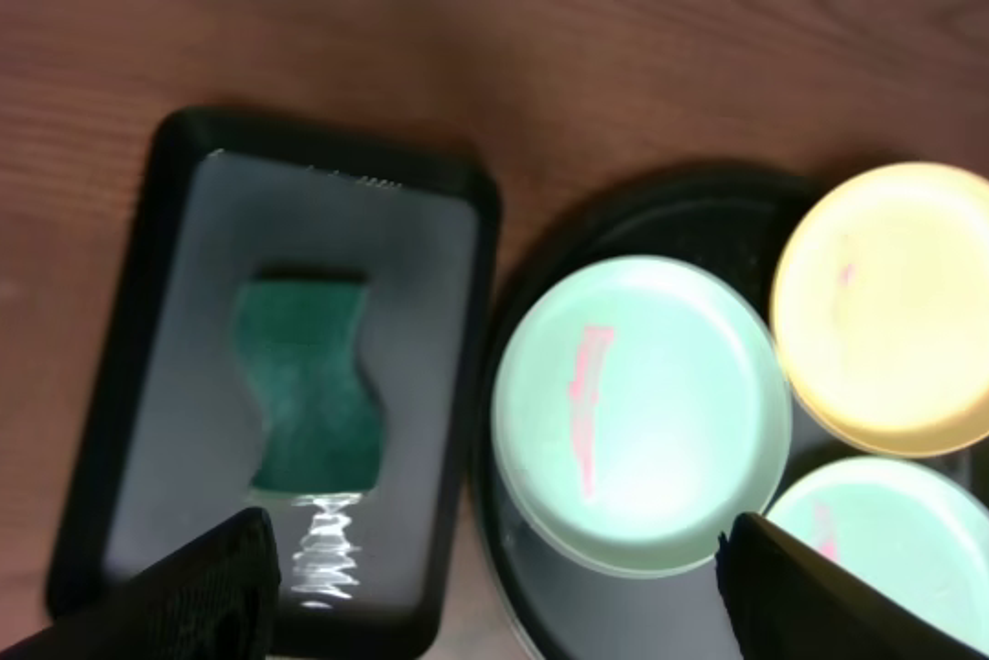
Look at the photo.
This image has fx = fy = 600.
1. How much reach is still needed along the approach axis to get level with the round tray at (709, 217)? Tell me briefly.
Estimated 318mm.
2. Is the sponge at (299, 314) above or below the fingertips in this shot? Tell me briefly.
The sponge at (299, 314) appears above the fingertips in the shot.
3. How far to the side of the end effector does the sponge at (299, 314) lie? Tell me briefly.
From here, 107mm to the left.
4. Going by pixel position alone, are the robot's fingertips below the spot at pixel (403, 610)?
No.
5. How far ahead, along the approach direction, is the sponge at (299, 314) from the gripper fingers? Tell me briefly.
About 216mm.
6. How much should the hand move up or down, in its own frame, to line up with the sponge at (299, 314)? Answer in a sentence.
Move the gripper 59mm down.
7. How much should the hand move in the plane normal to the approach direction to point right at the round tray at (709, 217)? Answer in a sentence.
Move 139mm to the right and 34mm down.
